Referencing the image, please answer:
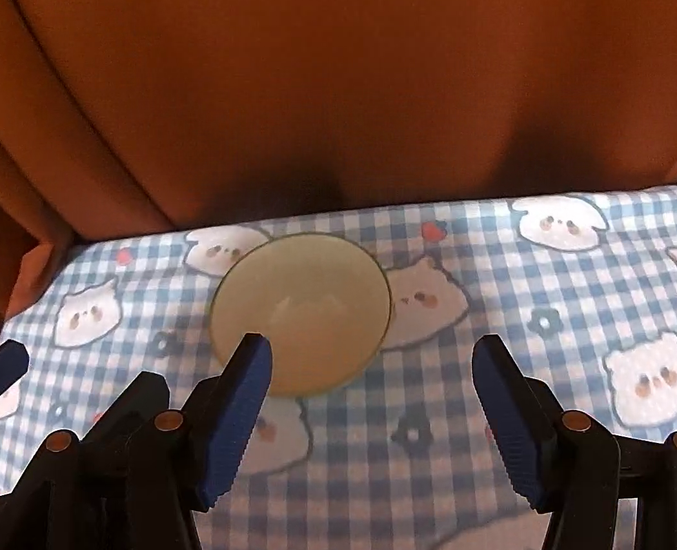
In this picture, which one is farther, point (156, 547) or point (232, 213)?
point (232, 213)

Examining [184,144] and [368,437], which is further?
[184,144]

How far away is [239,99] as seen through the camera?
0.287 metres

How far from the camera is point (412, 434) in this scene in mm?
269

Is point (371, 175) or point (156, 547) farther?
point (371, 175)

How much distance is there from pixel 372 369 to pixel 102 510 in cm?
24.7

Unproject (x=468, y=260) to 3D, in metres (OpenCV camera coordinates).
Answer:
(0.117, -0.012, 0.347)

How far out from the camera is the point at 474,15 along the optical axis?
220mm

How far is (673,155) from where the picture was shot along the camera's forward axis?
0.992 feet

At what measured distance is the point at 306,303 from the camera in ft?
1.002

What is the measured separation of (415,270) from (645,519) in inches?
11.91

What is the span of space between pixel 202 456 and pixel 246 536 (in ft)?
0.756

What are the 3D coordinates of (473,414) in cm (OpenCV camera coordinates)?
(9.7, 10.5, 27.0)

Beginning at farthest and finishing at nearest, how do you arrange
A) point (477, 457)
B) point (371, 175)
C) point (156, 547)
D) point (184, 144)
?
1. point (371, 175)
2. point (184, 144)
3. point (477, 457)
4. point (156, 547)

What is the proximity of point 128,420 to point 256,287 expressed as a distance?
19.2 cm

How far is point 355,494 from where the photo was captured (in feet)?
0.823

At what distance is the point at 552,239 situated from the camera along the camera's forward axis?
344mm

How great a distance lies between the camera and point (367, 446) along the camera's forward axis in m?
0.270

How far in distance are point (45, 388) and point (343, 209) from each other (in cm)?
38.1

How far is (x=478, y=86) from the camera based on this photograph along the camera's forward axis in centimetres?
27.4

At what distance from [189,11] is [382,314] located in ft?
0.818

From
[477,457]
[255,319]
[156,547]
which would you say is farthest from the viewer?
[255,319]

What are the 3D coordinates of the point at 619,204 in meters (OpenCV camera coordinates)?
(0.296, -0.070, 0.339)
